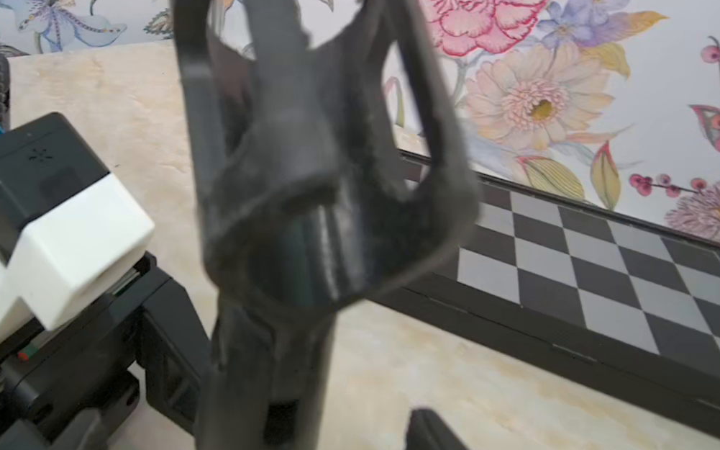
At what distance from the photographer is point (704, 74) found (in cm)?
46.3

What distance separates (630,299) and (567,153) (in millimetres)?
220

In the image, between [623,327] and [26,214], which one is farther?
[623,327]

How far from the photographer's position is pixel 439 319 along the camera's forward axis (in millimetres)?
339

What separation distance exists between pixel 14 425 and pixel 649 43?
530 mm

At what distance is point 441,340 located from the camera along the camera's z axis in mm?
338

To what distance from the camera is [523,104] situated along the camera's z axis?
54.7 cm

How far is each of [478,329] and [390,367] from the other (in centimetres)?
6.5

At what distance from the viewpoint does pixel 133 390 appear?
0.673ft

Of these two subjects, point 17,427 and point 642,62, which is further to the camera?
point 642,62

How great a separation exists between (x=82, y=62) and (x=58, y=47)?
103mm

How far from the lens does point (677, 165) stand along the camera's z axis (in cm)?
49.7

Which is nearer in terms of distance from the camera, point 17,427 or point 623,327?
point 17,427

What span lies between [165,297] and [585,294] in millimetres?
265

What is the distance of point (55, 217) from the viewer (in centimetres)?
11.6

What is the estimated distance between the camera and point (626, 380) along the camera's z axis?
1.089ft

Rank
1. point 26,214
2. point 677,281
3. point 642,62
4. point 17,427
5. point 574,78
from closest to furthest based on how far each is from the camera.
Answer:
point 26,214
point 17,427
point 677,281
point 642,62
point 574,78

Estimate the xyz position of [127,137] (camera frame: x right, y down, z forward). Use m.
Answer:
(-0.226, -0.079, 0.430)

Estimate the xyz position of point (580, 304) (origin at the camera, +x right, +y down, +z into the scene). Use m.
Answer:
(0.128, 0.042, 0.338)

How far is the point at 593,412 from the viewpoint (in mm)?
327

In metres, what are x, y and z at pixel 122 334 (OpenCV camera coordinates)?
(-0.095, 0.041, 0.182)

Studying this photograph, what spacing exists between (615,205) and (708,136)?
90 millimetres

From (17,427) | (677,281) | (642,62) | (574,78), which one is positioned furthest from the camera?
(574,78)
